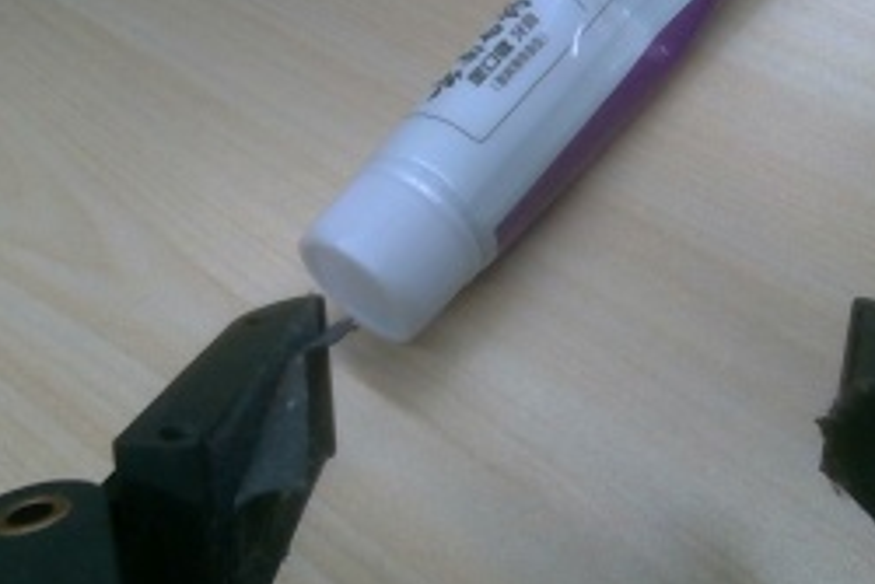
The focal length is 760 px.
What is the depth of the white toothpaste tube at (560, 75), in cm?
15.6
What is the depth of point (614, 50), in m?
0.158
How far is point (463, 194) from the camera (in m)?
0.132
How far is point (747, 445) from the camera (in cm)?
13.8
